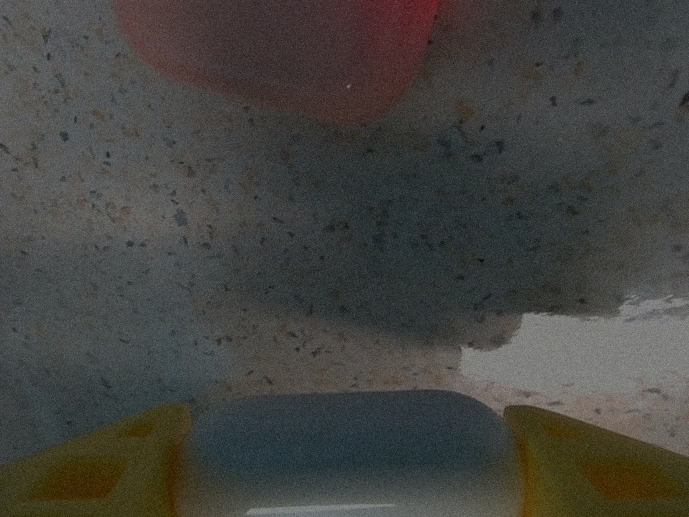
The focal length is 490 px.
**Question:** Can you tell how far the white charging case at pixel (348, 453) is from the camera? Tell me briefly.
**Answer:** 7.2cm.

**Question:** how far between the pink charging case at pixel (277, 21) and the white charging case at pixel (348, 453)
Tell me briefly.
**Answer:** 6.7cm or so.

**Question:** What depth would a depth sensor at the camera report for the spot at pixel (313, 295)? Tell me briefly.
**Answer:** It's roughly 12.7cm from the lens.

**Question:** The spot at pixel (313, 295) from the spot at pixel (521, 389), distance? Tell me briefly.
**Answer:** About 5.6cm apart.

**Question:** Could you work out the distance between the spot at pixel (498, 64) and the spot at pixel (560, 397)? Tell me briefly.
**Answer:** About 7.7cm apart.

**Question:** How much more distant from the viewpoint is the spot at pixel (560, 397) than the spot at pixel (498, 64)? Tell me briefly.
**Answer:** 2.8cm behind.

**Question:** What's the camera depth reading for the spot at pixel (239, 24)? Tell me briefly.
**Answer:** 7.9cm or so.

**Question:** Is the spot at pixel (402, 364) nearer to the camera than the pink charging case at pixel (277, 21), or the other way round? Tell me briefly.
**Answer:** That's the pink charging case at pixel (277, 21).

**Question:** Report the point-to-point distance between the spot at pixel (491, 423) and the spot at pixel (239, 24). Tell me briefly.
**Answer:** 7.6cm

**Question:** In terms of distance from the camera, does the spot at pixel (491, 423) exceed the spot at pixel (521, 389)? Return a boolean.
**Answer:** False

